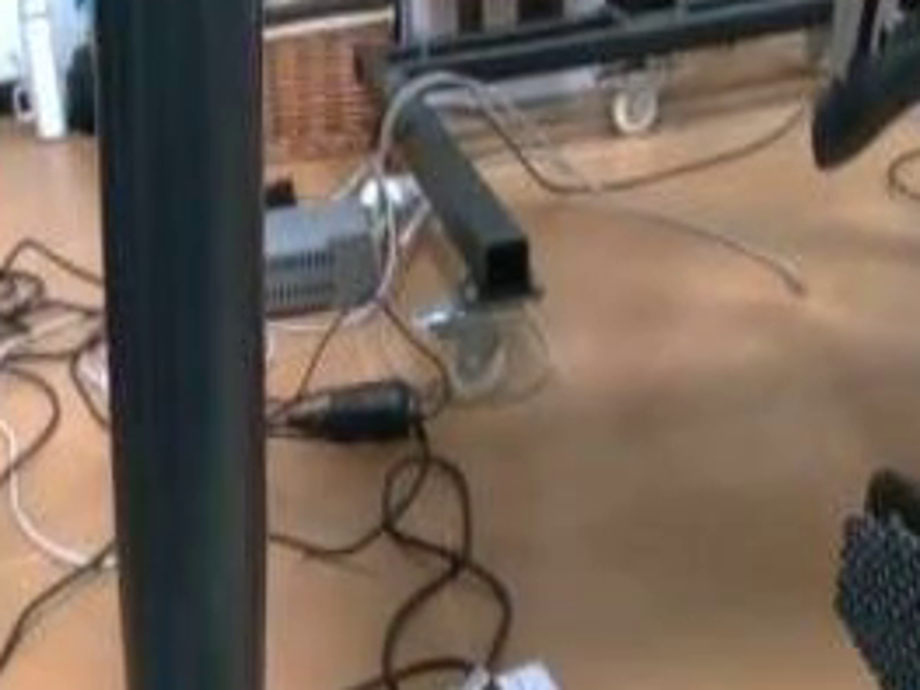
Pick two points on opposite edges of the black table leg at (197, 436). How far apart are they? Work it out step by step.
Real span ≈ 4.1 cm
Edges: (117, 439), (261, 435)
Apparent span = √((261 − 117)² + (439 − 435)²) = 144 px
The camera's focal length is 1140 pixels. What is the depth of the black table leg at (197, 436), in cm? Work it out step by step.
Distance from the camera = focal length × real span / apparent span = 1140 × 4.1 / 144 = 32.5 cm
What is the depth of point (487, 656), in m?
0.95
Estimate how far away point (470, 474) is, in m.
1.18
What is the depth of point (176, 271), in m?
0.30
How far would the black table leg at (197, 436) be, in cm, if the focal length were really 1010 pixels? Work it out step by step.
Distance from the camera = focal length × real span / apparent span = 1010 × 4.1 / 144 = 28.8 cm
